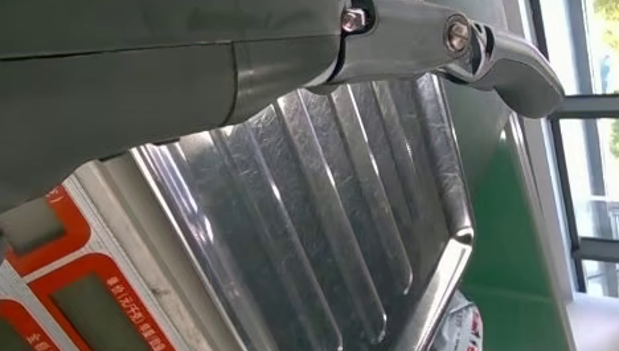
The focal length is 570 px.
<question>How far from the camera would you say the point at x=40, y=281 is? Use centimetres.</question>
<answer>Approximately 19.5 cm.</answer>
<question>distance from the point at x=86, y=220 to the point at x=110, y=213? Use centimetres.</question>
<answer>Approximately 0.8 cm.</answer>
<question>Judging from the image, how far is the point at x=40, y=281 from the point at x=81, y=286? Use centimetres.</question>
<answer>Approximately 1.3 cm.</answer>
